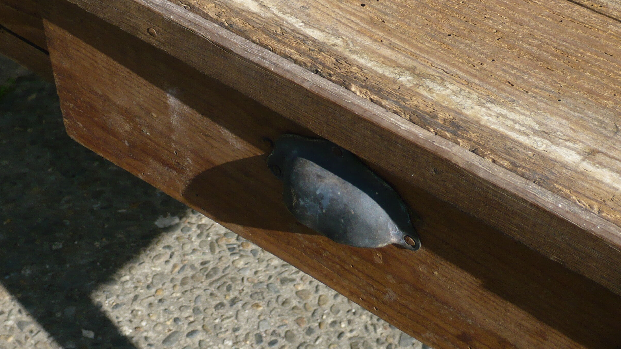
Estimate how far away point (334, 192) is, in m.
0.648
